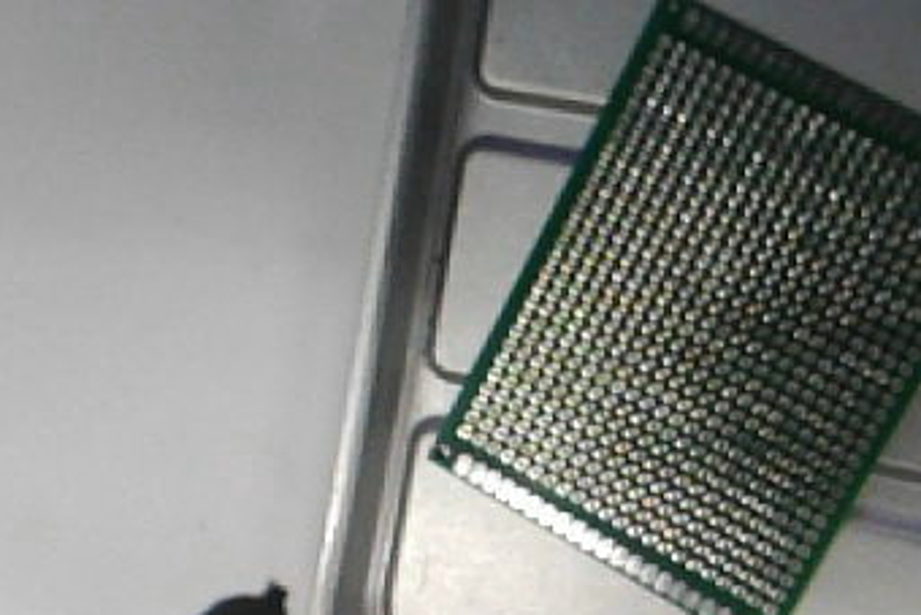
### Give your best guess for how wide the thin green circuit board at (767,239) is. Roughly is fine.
Around 0.06 metres, I'd say.

